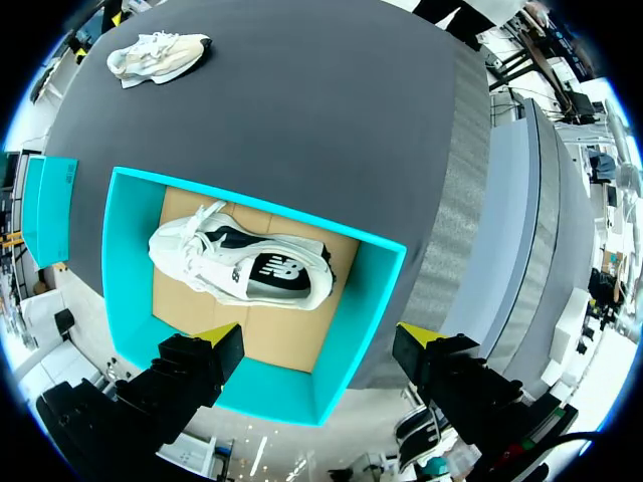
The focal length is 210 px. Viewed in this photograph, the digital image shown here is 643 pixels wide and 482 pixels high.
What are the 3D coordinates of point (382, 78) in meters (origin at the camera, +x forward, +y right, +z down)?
(0.299, 0.119, -0.319)

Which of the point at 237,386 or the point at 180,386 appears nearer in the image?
the point at 180,386

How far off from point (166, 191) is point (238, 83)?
233 millimetres

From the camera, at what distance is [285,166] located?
0.315 meters

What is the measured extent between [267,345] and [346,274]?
196 mm

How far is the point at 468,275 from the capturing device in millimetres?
385

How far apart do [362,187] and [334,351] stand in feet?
0.863

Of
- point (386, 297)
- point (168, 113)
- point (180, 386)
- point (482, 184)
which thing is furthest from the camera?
point (482, 184)

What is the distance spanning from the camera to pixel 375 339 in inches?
14.77

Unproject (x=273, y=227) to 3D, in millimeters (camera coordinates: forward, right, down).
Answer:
(323, -71, -29)

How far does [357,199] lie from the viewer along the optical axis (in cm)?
33.2

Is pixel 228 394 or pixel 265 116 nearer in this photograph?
pixel 228 394

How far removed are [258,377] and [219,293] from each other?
0.199 meters

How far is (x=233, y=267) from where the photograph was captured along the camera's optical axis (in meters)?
0.220

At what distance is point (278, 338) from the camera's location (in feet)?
1.161

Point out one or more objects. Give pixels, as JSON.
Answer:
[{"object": "loose shoe", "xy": [156, 55]}]

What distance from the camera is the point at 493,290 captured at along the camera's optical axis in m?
0.435

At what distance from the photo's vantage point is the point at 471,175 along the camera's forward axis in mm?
345
